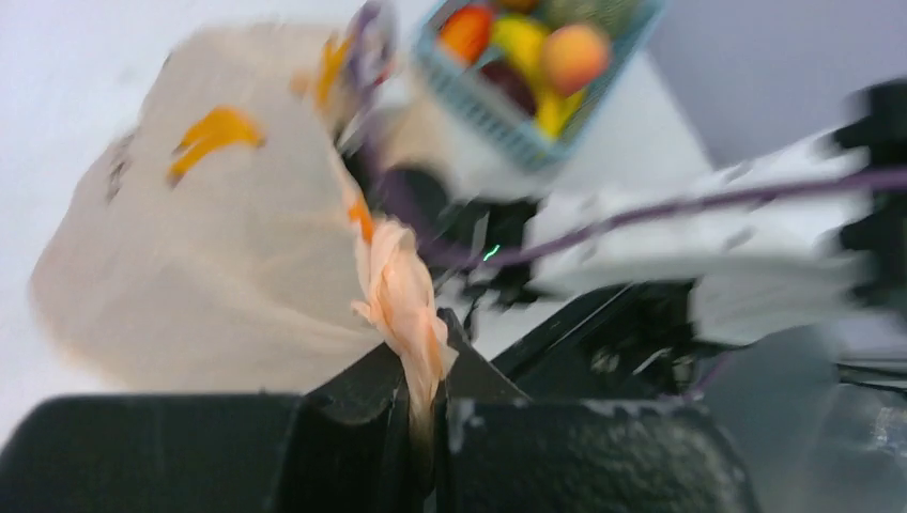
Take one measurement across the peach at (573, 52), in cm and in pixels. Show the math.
Actual size ≈ 6.7 cm
Edges: (558, 30), (592, 81)
Apparent size = √((592 − 558)² + (81 − 30)²) = 61 px
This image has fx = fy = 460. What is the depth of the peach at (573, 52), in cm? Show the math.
Depth = focal length × actual size / apparent size = 460 × 6.7 / 61 = 50.5 cm
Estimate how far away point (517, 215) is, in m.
0.333
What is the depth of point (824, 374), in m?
0.673
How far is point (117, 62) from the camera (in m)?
0.454
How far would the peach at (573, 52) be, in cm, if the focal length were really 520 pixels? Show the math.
Depth = focal length × actual size / apparent size = 520 × 6.7 / 61 = 57.1 cm
